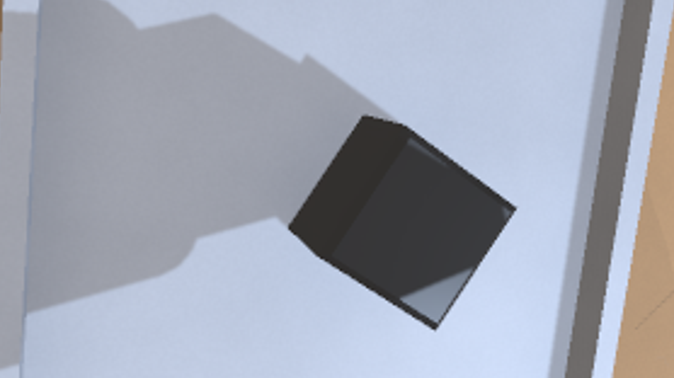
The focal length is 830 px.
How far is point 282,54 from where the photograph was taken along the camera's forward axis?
15.8cm

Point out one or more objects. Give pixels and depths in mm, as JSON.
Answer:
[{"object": "block", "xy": [401, 219], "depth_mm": 141}, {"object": "tray", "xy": [219, 124], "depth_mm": 157}]

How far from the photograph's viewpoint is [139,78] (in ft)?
0.497

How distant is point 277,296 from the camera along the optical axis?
0.165 meters

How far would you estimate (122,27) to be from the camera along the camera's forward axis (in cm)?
14.9

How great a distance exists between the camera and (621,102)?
0.174 meters

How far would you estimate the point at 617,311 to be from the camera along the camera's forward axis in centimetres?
17.6
